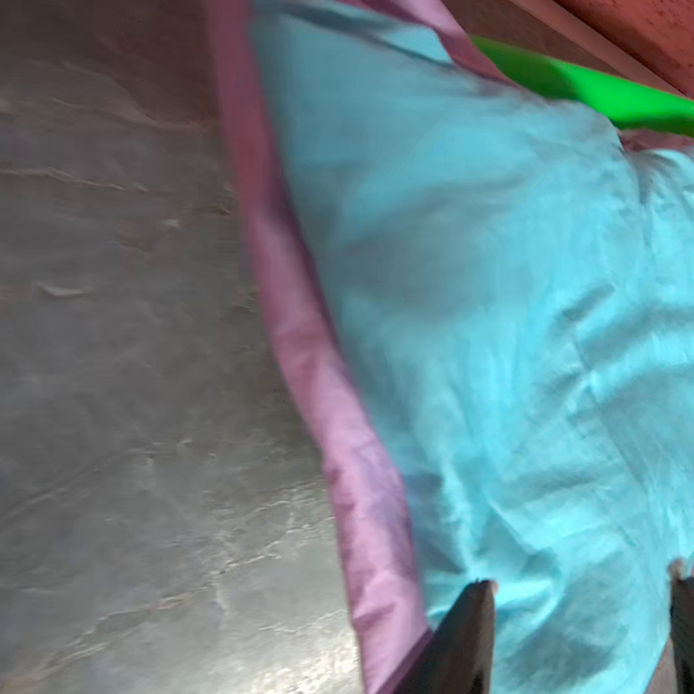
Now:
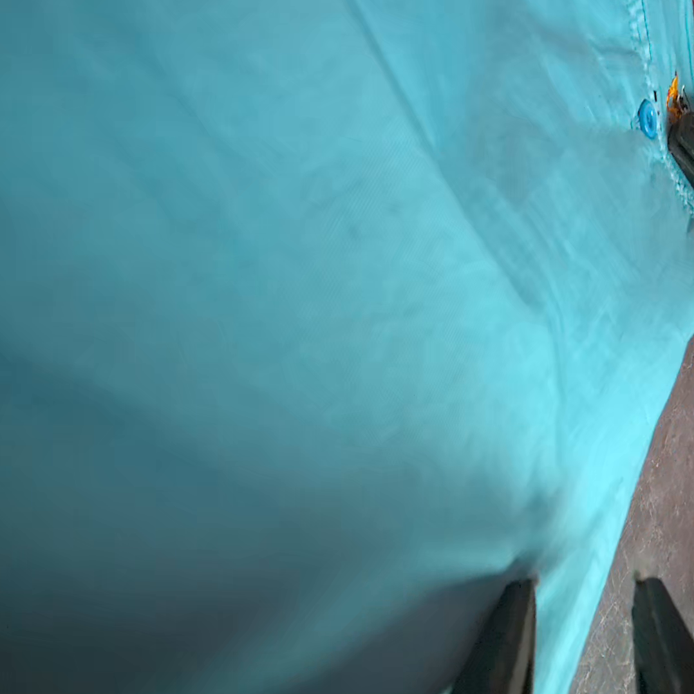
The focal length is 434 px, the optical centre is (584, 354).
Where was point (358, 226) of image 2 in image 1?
[554, 491]
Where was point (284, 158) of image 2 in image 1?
[541, 471]
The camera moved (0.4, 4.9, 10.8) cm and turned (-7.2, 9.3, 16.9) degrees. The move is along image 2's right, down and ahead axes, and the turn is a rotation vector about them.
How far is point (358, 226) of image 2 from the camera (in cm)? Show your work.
Same point in image 1: (554, 491)
Lens distortion: small, but non-square pixels can throw off triangulation
Estimated depth ≈ 5.8 cm
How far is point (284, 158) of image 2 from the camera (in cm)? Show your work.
Same point in image 1: (541, 471)
Lens distortion: small, but non-square pixels can throw off triangulation
Estimated depth ≈ 5.2 cm
